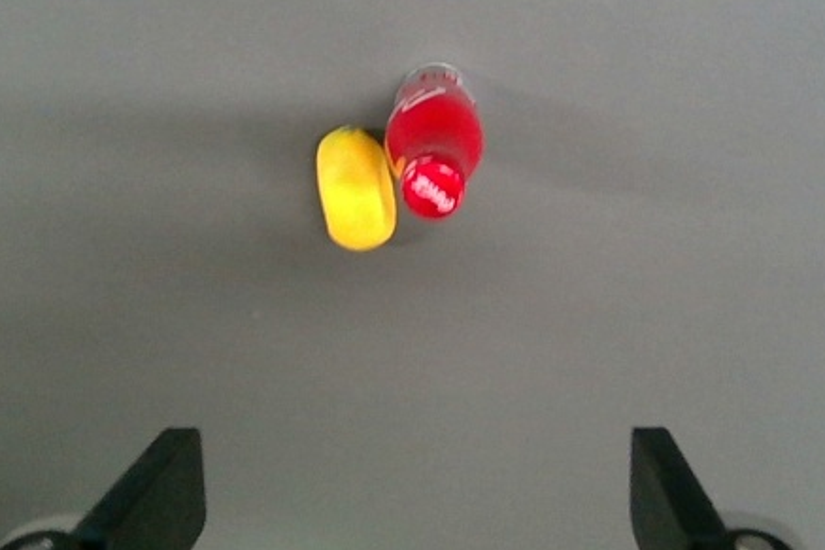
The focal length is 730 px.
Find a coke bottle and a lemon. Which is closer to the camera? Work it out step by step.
Coke bottle: at (433, 144), depth ~ 33.1 cm
Lemon: at (355, 186), depth ~ 44.9 cm
Compare the depths: 33.1 < 44.9
Closer: coke bottle
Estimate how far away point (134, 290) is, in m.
0.518
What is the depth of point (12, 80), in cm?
46.9
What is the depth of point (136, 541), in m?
0.115
